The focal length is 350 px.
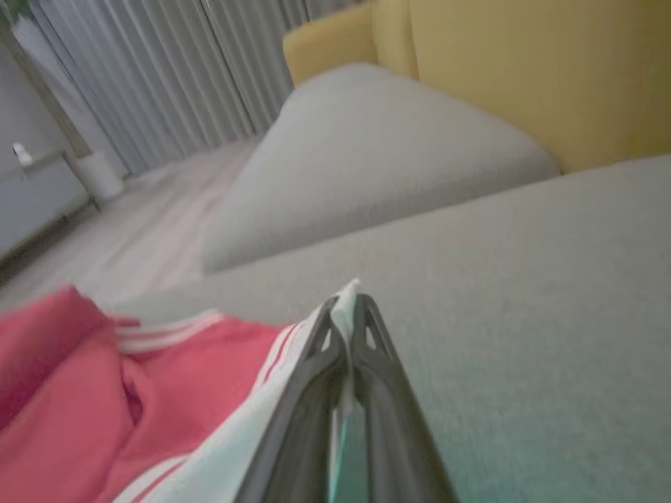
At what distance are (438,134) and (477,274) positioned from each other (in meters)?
0.410

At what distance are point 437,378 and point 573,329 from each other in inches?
2.78

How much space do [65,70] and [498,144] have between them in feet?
13.325

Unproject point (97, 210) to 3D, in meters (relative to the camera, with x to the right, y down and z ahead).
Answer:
(-1.896, -0.323, 2.803)

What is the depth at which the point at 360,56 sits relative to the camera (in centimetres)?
234.6

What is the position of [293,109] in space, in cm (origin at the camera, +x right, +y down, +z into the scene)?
(-15.1, -51.5, 130.3)

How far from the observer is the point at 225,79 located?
10.799 ft

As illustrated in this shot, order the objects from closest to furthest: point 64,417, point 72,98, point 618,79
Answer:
point 64,417, point 618,79, point 72,98

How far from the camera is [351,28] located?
228.1 centimetres

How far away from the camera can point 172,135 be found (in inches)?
138.55

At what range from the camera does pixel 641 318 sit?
6.08 inches

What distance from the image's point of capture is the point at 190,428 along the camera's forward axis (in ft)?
0.518

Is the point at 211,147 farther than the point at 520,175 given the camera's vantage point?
Yes

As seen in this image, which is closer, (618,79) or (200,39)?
(618,79)

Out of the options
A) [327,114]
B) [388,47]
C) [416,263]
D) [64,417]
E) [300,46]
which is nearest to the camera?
[64,417]

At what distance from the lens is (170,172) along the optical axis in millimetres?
3223

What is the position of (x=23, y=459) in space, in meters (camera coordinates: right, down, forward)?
(-0.158, 0.104, 0.163)

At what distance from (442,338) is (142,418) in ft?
0.498

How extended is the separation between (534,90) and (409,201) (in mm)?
282

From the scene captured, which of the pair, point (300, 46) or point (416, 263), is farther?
point (300, 46)

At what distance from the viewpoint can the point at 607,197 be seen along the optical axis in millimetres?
258

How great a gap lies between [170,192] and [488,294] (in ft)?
8.758

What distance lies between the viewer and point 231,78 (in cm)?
328.5
